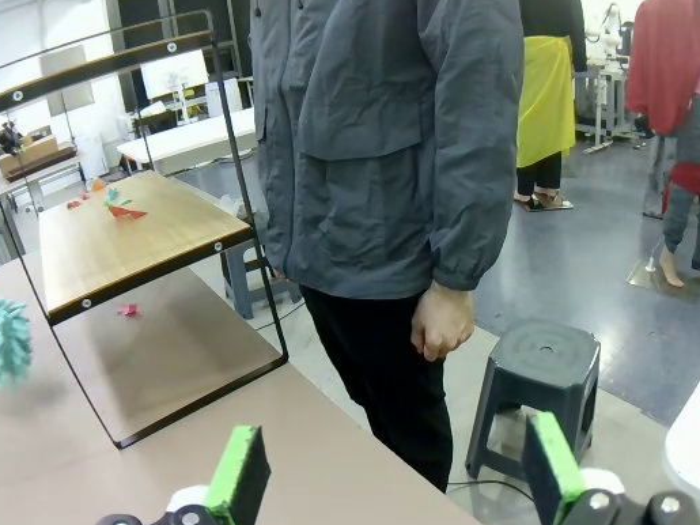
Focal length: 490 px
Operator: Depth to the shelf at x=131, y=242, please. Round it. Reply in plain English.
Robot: The depth of the shelf at x=131, y=242 is 46 cm.
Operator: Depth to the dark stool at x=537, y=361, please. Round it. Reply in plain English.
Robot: The depth of the dark stool at x=537, y=361 is 112 cm.
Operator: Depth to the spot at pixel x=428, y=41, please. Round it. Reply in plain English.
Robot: The depth of the spot at pixel x=428, y=41 is 50 cm.
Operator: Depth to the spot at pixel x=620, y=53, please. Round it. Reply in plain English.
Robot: The depth of the spot at pixel x=620, y=53 is 393 cm.
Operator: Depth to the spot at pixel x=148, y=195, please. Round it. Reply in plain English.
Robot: The depth of the spot at pixel x=148, y=195 is 61 cm.
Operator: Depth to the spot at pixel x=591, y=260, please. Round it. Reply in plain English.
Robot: The depth of the spot at pixel x=591, y=260 is 223 cm.
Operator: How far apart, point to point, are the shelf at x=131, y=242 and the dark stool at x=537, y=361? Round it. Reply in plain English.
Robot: distance from the shelf at x=131, y=242 to the dark stool at x=537, y=361 is roughly 98 cm
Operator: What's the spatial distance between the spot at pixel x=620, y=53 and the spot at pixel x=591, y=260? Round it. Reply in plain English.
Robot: As the crow flies, the spot at pixel x=620, y=53 to the spot at pixel x=591, y=260 is 298 cm.
